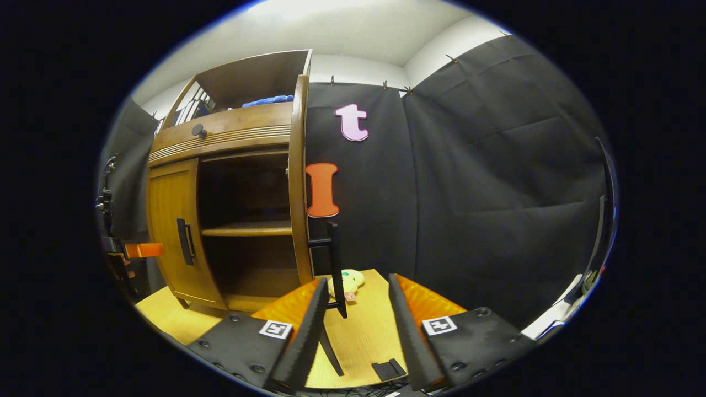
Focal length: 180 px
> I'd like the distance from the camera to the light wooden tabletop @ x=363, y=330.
43.6cm
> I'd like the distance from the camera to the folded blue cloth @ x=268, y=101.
41.8cm
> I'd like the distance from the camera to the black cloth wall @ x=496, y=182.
57.8cm
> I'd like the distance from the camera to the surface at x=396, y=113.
110.7cm
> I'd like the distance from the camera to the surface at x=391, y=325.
44.4cm
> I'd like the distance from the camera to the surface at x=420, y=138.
102.9cm
